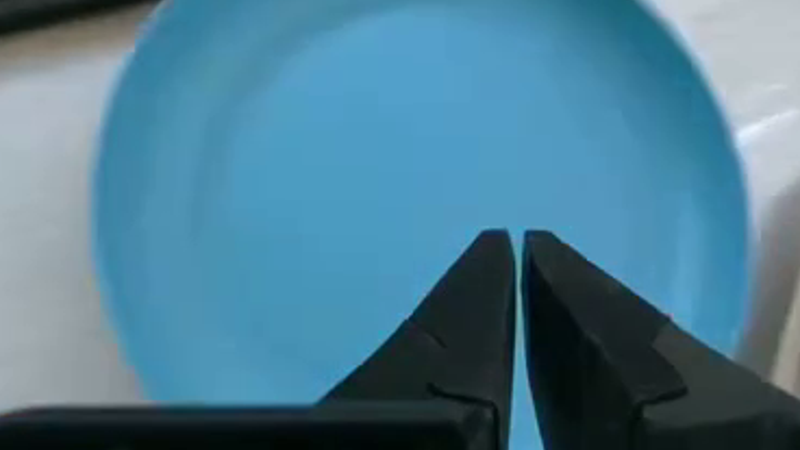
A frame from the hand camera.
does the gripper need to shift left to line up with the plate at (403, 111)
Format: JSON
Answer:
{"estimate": true}
